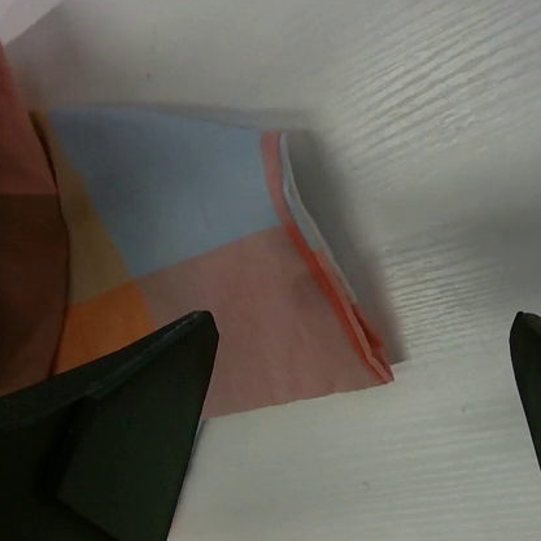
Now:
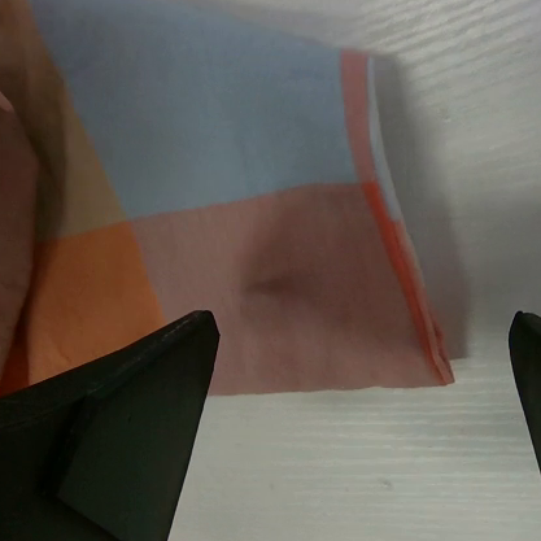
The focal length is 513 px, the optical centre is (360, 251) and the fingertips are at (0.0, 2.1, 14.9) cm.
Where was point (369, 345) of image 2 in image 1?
[320, 356]
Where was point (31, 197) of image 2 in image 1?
[62, 271]
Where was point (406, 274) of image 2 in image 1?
[332, 291]
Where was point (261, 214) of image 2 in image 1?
[225, 261]
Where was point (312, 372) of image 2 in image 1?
[282, 387]
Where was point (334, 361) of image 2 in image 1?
[296, 374]
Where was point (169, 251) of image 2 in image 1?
[164, 299]
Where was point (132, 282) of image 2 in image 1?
[140, 328]
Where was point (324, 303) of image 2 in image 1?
[278, 325]
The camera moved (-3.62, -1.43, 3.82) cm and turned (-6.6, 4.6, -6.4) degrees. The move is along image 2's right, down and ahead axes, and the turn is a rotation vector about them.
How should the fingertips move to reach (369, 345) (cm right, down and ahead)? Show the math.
In image 1: (320, 356)
Lens distortion: small
Corrected for the turn = (320, 356) rotated by (6.6, -4.6, 6.4) degrees = (271, 289)
Disparity in x = 271 - 369 = -98 px
Pixels from centre = 271 - 360 = -89 px
Depth = (focal length · move right - pixels from centre · move ahead) / disparity = (513 · (-3.62) - (-89) · 3.82) / (-98) = (-1857.06 - (-339.98)) / (-98) = -1517.08 / (-98) = 15.5 cm
Right of the camera = (x - centre x) · depth / focal length = (369 - 360) · 15.5 / 513 = 0.3 cm
Down from the camera = (y - centre y) · depth / focal length = (345 - 251) · 15.5 / 513 = 2.8 cm
From the fingertips = (right, down, depth) - fingertips = (0.3, 2.8, 15.5) - (0.0, 2.1, 14.9) = (0.3, 0.7, 0.6) cm
Between the fingers? yes
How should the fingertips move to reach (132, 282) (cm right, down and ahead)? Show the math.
In image 1: (140, 328)
Lens distortion: small
Corrected for the turn = (140, 328) rotated by (6.6, -4.6, 6.4) degrees = (87, 242)
Disparity in x = 87 - 132 = -45 px
Pixels from centre = 87 - 360 = -273 px
Depth = (focal length · move right - pixels from centre · move ahead) / disparity = (513 · (-3.62) - (-273) · 3.82) / (-45) = (-1857.06 - (-1042.86)) / (-45) = -814.2 / (-45) = 18.1 cm
Right of the camera = (x - centre x) · depth / focal length = (132 - 360) · 18.1 / 513 = -8.0 cm
Down from the camera = (y - centre y) · depth / focal length = (282 - 251) · 18.1 / 513 = 1.1 cm
From the fingertips = (right, down, depth) - fingertips = (-8.0, 1.1, 18.1) - (0.0, 2.1, 14.9) = (-8.0, -1.0, 3.2) cm
Between the fingers? no
